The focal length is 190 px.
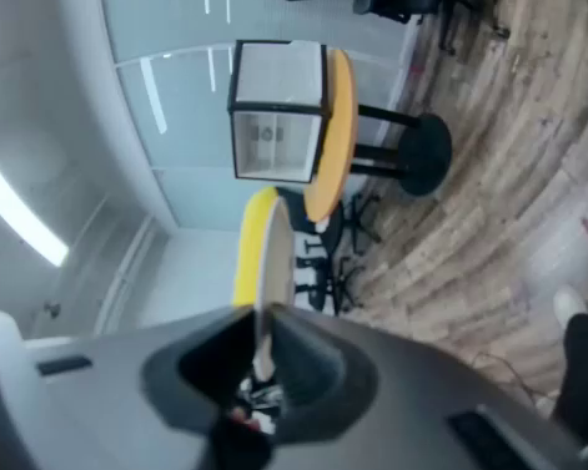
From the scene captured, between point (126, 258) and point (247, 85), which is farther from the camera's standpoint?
point (126, 258)

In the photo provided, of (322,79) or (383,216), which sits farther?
(383,216)

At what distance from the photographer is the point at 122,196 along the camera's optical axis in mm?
1892

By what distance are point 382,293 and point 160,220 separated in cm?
289.7

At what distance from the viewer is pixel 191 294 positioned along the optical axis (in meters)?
2.125

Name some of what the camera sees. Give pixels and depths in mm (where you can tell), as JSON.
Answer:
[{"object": "plate", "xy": [275, 254]}, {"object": "round orange table", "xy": [340, 137], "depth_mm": 708}, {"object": "fridge", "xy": [281, 109], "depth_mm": 709}]

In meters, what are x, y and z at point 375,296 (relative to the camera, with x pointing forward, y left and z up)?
(1.659, -0.739, -0.555)

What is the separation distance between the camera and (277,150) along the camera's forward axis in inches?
43.07

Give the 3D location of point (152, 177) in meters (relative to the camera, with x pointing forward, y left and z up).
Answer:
(1.708, 1.602, 0.642)

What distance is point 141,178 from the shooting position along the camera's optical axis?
67.65 inches

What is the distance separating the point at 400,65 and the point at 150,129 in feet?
7.410

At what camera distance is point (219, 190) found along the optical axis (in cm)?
193.8

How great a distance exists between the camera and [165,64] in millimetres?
865

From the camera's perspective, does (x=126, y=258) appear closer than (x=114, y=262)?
Yes

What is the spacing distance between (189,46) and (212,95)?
0.418 metres

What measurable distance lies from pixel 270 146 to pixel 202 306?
199.6 cm

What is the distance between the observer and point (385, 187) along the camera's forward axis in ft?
5.280

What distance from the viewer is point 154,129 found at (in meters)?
1.278
